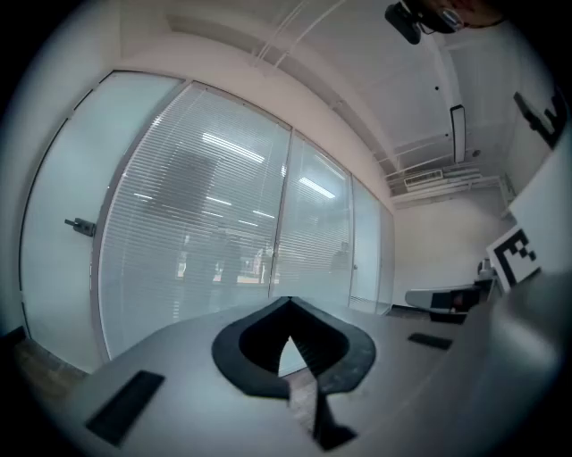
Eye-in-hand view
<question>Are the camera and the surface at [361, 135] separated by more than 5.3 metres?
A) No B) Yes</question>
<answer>A)</answer>
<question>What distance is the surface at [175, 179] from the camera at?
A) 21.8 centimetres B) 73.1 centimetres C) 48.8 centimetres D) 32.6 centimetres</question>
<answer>B)</answer>
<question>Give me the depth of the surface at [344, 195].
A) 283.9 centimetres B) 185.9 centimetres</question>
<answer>B)</answer>
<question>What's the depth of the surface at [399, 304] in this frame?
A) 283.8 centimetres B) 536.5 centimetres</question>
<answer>A)</answer>
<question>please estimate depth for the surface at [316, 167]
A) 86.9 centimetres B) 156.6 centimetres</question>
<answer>B)</answer>
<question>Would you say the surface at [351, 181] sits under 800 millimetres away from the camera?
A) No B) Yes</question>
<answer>A)</answer>
